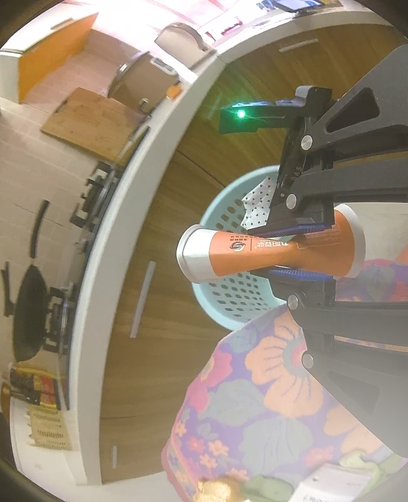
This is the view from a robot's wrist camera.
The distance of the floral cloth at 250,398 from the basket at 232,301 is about 21.2 centimeters.
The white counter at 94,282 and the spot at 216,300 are 20.2 centimeters apart.
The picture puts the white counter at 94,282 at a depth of 25.4 centimeters.
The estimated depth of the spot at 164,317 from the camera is 36.1 centimeters.
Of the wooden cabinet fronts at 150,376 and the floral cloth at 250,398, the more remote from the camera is the wooden cabinet fronts.
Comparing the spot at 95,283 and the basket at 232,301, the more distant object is the basket at 232,301.
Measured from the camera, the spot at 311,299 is 6.8 centimeters away.
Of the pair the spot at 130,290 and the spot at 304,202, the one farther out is the spot at 130,290.
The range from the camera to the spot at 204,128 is 40.6 centimeters.
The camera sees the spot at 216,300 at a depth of 32.1 centimeters.
